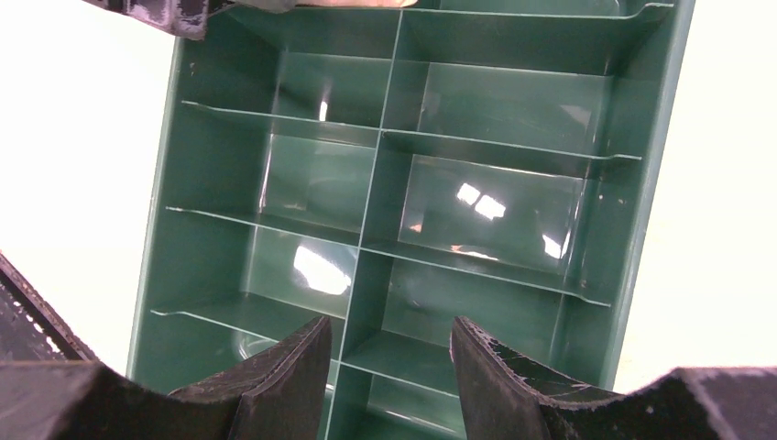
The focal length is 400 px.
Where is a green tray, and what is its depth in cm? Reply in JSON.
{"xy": [341, 225], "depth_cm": 27.5}
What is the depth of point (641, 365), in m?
0.224
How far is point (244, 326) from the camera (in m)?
0.236
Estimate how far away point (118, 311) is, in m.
0.334
